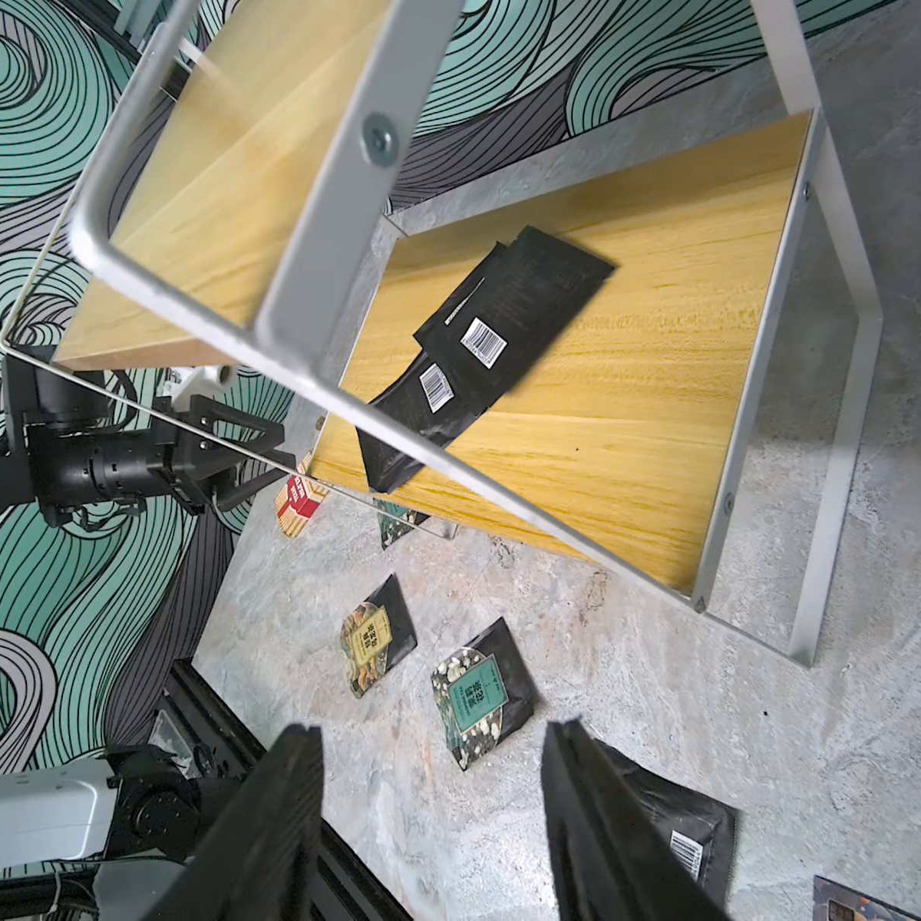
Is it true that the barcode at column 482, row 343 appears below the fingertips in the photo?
No.

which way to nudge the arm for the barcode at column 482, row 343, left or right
Right.

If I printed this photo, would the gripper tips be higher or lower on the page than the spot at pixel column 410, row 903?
Higher.

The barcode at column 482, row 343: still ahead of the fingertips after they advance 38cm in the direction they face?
No.

